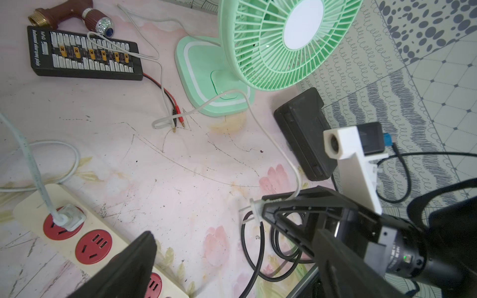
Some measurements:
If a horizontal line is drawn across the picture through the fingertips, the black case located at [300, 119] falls above it.
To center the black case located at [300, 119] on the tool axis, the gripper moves 183 millimetres to the right and 63 millimetres down.
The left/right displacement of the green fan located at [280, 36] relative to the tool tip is 63 millimetres to the right.
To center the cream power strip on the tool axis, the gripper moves 185 millimetres to the left and 116 millimetres down.
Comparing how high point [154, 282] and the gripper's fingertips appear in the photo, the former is lower.
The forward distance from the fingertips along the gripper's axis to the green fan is 206 millimetres.
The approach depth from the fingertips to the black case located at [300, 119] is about 384 millimetres.
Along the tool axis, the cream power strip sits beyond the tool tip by 74 millimetres.
